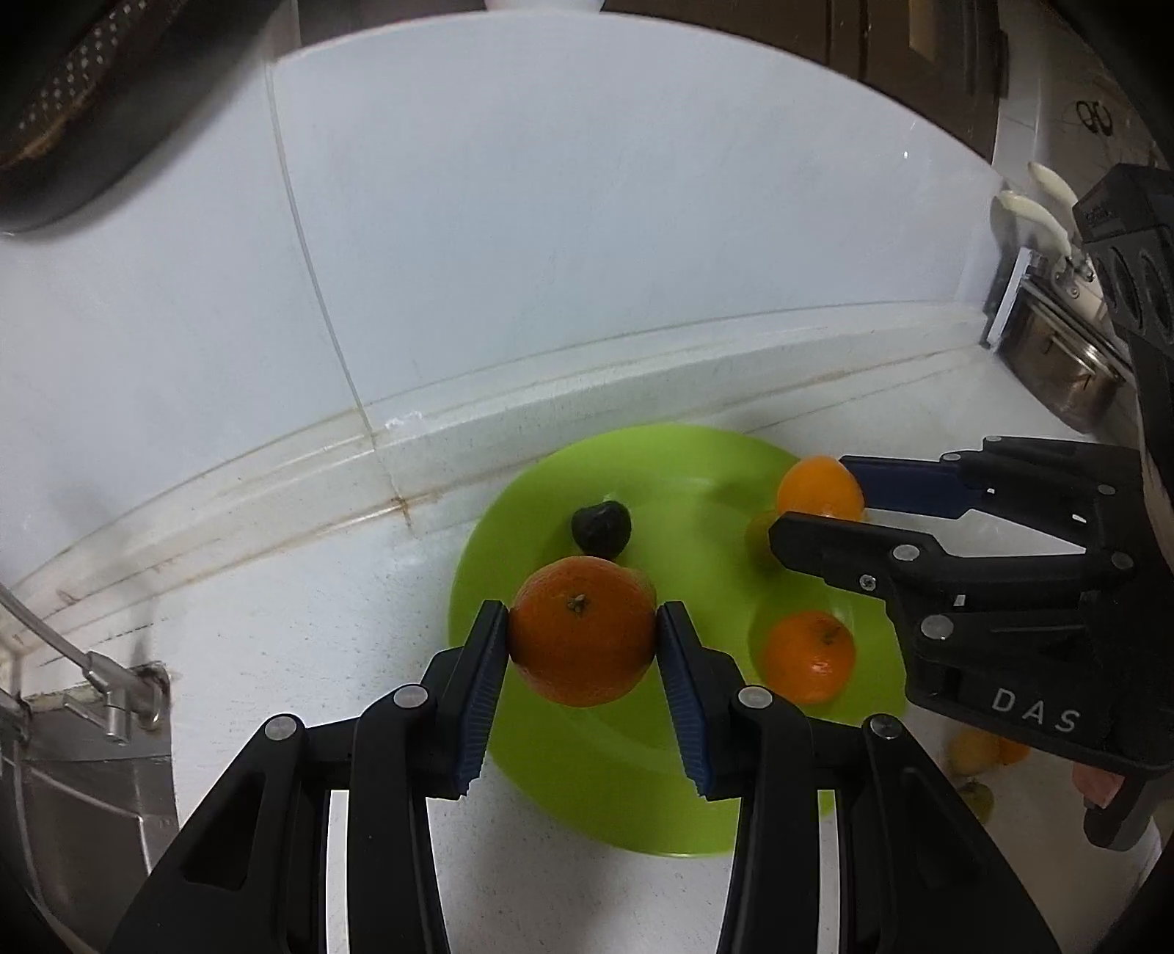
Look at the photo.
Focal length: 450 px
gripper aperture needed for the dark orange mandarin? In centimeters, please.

3.5

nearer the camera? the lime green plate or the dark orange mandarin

dark orange mandarin

